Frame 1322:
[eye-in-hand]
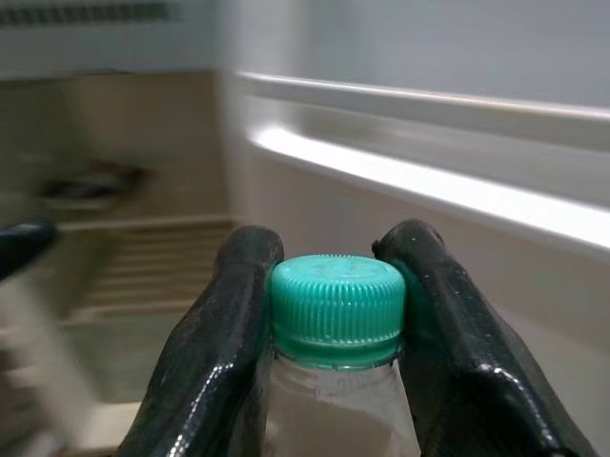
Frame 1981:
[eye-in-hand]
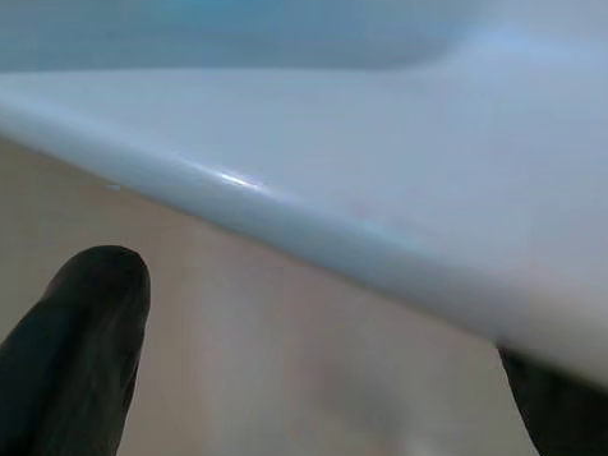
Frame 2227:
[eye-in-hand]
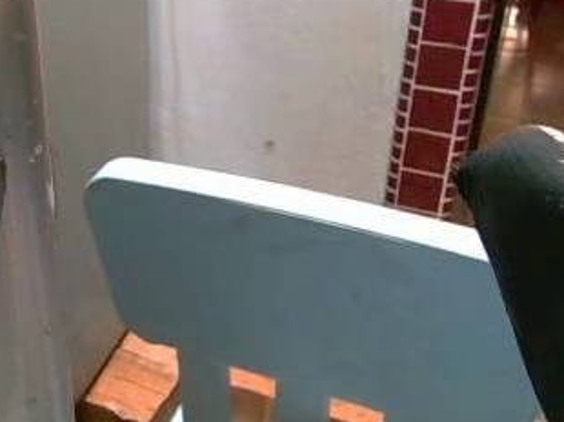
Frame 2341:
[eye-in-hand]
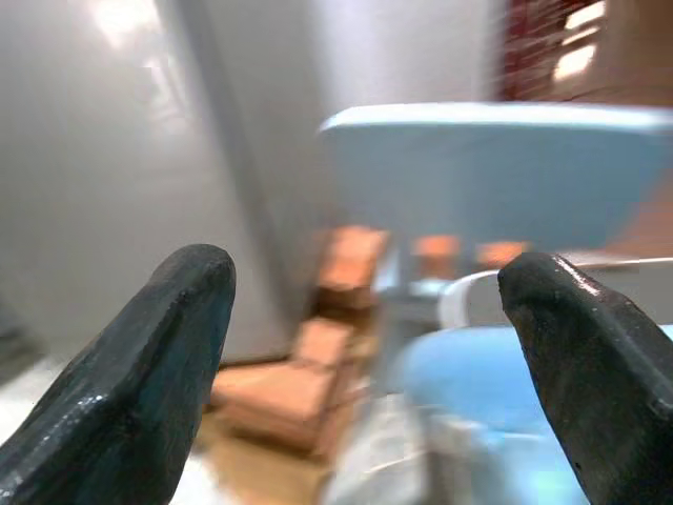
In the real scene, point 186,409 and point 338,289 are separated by 808 mm, point to point.
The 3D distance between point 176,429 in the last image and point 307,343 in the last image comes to 736 mm.
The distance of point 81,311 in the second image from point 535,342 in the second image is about 68 mm.
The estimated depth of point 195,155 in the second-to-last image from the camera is 974 mm.
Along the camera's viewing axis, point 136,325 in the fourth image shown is 65 mm out.
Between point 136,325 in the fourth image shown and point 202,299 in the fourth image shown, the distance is 15 mm.
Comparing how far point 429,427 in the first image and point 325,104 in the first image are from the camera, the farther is point 325,104 in the first image.
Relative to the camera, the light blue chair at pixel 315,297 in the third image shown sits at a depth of 543 mm.
